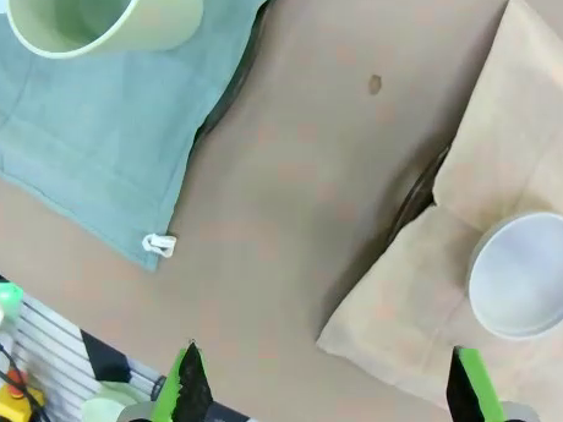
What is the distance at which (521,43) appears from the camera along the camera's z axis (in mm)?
313

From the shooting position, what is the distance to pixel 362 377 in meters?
0.424

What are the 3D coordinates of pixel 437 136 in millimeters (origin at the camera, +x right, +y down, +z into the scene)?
(129, -63, 350)

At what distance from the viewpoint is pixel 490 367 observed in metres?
0.396

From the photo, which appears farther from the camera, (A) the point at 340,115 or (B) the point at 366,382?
(B) the point at 366,382

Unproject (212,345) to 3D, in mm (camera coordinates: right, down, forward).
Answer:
(-71, 134, 428)

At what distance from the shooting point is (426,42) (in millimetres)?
330

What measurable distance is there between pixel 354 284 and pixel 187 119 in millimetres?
204

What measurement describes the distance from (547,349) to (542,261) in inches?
4.58

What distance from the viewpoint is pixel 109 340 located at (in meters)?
0.440

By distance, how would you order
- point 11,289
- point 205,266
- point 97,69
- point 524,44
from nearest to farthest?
point 524,44, point 97,69, point 205,266, point 11,289

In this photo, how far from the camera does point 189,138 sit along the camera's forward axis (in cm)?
35.1

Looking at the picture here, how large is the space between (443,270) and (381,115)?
146 millimetres

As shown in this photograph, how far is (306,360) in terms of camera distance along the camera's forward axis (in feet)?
1.388

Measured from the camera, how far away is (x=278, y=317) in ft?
1.350

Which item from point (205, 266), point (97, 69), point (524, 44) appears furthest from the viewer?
point (205, 266)

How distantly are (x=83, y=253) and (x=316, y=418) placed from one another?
29.8 centimetres

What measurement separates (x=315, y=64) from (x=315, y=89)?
0.069 feet

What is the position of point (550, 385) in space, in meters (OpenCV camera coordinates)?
(0.291, 0.191, 0.396)

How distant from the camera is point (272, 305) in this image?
1.339 feet

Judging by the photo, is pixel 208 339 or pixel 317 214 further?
pixel 208 339

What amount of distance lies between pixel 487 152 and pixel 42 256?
0.437 m

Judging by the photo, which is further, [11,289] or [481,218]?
[11,289]
